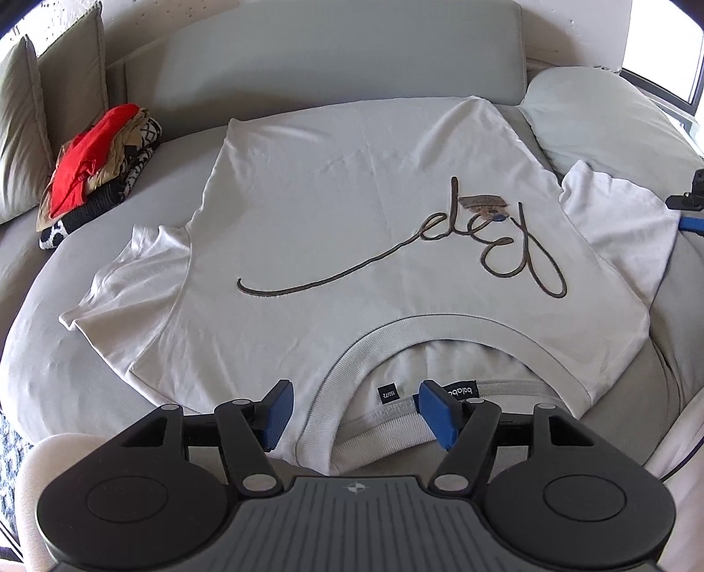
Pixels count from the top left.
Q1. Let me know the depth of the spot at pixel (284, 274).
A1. ~24.0 centimetres

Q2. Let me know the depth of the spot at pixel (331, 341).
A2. ~19.9 centimetres

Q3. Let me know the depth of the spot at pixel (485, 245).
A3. ~24.5 centimetres

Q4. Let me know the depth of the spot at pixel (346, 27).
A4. ~41.7 centimetres

